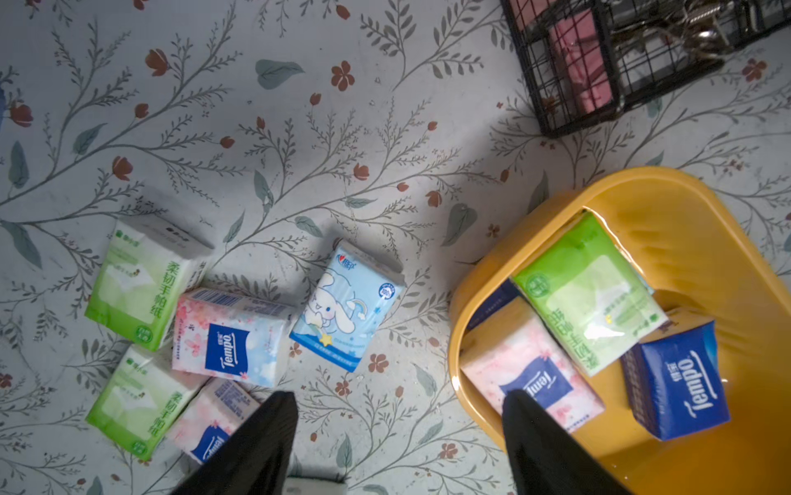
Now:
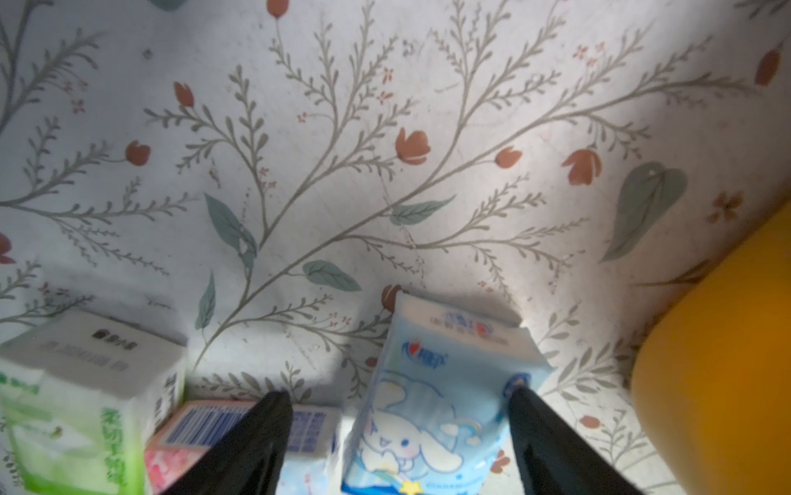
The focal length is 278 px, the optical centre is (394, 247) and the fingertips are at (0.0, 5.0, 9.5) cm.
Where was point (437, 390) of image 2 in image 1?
[348, 282]
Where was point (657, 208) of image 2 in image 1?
[465, 224]
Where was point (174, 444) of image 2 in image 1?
[196, 299]
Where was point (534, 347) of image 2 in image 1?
[401, 279]
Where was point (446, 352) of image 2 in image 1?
[356, 263]
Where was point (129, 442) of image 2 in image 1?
[175, 287]
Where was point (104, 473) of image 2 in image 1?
[150, 306]
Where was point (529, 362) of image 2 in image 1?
[396, 282]
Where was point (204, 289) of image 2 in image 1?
[236, 219]
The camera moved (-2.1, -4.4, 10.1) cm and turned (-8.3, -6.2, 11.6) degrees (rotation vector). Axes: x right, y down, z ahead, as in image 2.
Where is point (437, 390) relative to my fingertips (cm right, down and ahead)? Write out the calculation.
In image 1: (348, 282)
Lens distortion: small
With the camera's turn undone = (348, 282) rotated by (8.3, 6.2, -11.6) degrees = (382, 247)
Shift in y = 247 - 390 = -143 px
Pixels from centre = 247 - 247 = 0 px
Depth = (focal length · move down - pixels from centre · move ahead) / shift = (278 · (-4.4) - 0 · 10.1) / (-143) = (-1223.2 - 0) / (-143) = -1223.2 / (-143) = 8.6 cm
Right of the camera ≈ 1.3 cm
Down from the camera ≈ 4.1 cm
From the fingertips = (right, down, depth) - fingertips = (1.3, 4.1, 8.6) - (0.0, 5.0, 9.5) = (1.3, -0.9, -0.9) cm
Between the fingers? maybe
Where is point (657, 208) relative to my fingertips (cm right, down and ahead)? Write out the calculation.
In image 1: (465, 224)
Lens distortion: small
With the camera's turn undone = (465, 224) rotated by (8.3, 6.2, -11.6) degrees = (490, 163)
Shift in x = 490 - 657 = -167 px
Pixels from centre = 490 - 394 = 96 px
Depth = (focal length · move right - pixels from centre · move ahead) / shift = (278 · (-2.1) - 96 · 10.1) / (-167) = (-583.8 - 969.6) / (-167) = -1553.4 / (-167) = 9.3 cm
Right of the camera = (x - centre x) · depth / focal length = (657 - 394) · 9.3 / 278 = 8.8 cm
Down from the camera = (y - centre y) · depth / focal length = (208 - 247) · 9.3 / 278 = -1.3 cm
From the fingertips = (right, down, depth) - fingertips = (8.8, -1.3, 9.3) - (0.0, 5.0, 9.5) = (8.8, -6.3, -0.2) cm
Between the fingers? no
